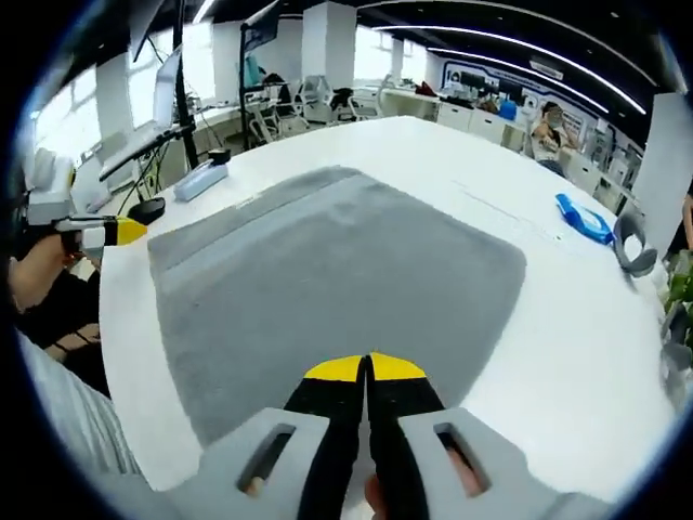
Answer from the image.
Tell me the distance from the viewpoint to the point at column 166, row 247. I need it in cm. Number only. 23.7
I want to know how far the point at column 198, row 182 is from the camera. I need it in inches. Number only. 13.0
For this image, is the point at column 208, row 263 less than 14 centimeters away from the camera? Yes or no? No.
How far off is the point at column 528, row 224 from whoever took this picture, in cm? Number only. 31.3
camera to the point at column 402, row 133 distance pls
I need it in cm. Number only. 64.7
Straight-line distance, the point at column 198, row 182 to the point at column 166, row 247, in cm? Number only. 15.5
